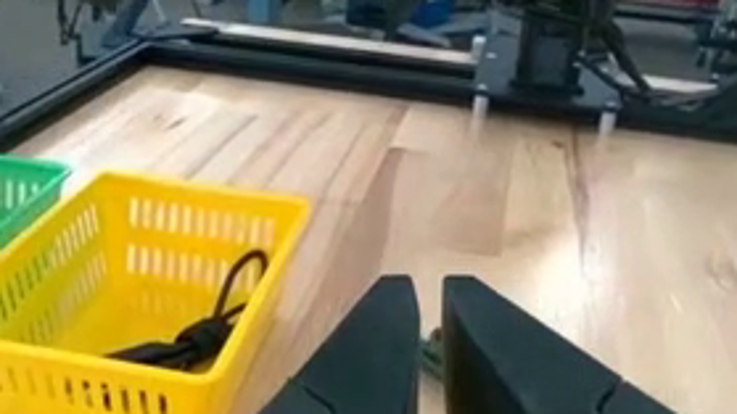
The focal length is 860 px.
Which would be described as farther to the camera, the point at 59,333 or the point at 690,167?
the point at 690,167

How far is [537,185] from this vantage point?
2.099ft

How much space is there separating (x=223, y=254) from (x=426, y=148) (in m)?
0.29

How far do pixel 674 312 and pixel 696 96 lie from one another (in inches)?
14.92

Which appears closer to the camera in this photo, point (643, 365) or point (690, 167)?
point (643, 365)

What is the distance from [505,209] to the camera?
0.60 m

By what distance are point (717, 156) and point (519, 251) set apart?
0.29 metres

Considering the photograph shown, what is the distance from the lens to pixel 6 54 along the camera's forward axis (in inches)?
131.40

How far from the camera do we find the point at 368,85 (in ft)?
2.66

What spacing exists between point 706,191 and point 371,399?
0.64 metres

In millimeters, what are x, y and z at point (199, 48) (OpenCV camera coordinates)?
(-168, -158, 843)

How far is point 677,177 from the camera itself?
67.8cm

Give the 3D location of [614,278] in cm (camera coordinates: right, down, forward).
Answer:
(14.8, 4.3, 52.0)

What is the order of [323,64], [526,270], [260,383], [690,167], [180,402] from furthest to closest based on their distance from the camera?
1. [323,64]
2. [690,167]
3. [526,270]
4. [260,383]
5. [180,402]

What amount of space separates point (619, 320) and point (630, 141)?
0.31 m

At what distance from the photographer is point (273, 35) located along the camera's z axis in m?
0.90

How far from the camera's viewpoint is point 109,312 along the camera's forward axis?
429 mm

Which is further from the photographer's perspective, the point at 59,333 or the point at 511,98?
the point at 511,98

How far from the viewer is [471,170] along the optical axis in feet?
2.15

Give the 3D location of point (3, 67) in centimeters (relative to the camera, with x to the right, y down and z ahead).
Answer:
(-139.2, -53.6, 321.5)

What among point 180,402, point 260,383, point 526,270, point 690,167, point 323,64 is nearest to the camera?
point 180,402

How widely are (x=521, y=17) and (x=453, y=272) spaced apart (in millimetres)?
325

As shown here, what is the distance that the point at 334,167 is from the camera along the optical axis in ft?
2.10
